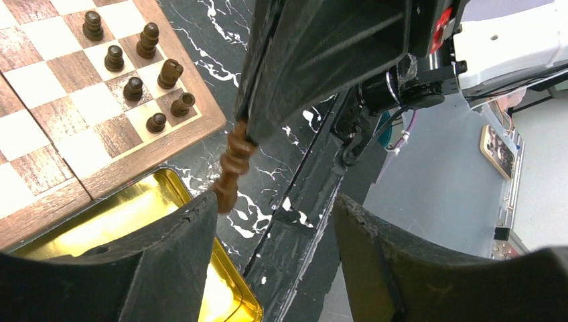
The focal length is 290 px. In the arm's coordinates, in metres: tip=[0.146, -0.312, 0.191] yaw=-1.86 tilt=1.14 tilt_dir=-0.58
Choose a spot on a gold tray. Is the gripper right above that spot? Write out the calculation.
Gold tray: at (157, 194)
Going straight down, the gripper lands at: (189, 206)
Error right in the picture ≈ -0.027 m
Error up in the picture ≈ 0.012 m
Picture right, in the arm's axes = (cos(yaw), sin(yaw)) = (cos(-1.86), sin(-1.86)) = (-0.285, -0.958)
Picture up, in the arm's axes = (-sin(yaw), cos(yaw)) = (0.958, -0.285)
Move = error right × picture right + error up × picture up = -0.027 × (-0.285, -0.958) + 0.012 × (0.958, -0.285) = (0.019, 0.022) m
New position = tip + move = (0.146, -0.312) + (0.019, 0.022) = (0.165, -0.290) m
Length of the move = √(0.019² + 0.022²) = 0.029 m
Lined up (within 0.02 m)? 0.029 ≥ 0.02, so no
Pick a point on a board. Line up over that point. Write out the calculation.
Board: at (74, 130)
Going straight down, the gripper lands at: (189, 206)
Error right in the picture ≈ -0.099 m
Error up in the picture ≈ 0.059 m
Picture right, in the arm's axes = (cos(yaw), sin(yaw)) = (cos(-1.86), sin(-1.86)) = (-0.285, -0.958)
Picture up, in the arm's axes = (-sin(yaw), cos(yaw)) = (0.958, -0.285)
Move = error right × picture right + error up × picture up = -0.099 × (-0.285, -0.958) + 0.059 × (0.958, -0.285) = (0.085, 0.078) m
New position = tip + move = (0.146, -0.312) + (0.085, 0.078) = (0.231, -0.234) m
Length of the move = √(0.085² + 0.078²) = 0.115 m
Lined up before the move (within 0.02 m)? 0.115 ≥ 0.02, so no
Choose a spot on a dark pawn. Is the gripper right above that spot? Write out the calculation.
Dark pawn: at (172, 70)
Going straight down, the gripper lands at: (189, 206)
Error right in the picture ≈ -0.032 m
Error up in the picture ≈ 0.115 m
Picture right, in the arm's axes = (cos(yaw), sin(yaw)) = (cos(-1.86), sin(-1.86)) = (-0.285, -0.958)
Picture up, in the arm's axes = (-sin(yaw), cos(yaw)) = (0.958, -0.285)
Move = error right × picture right + error up × picture up = -0.032 × (-0.285, -0.958) + 0.115 × (0.958, -0.285) = (0.119, -0.002) m
New position = tip + move = (0.146, -0.312) + (0.119, -0.002) = (0.265, -0.314) m
Length of the move = √(0.119² + (-0.002)²) = 0.119 m
Lined up (within 0.02 m)? 0.119 ≥ 0.02, so no
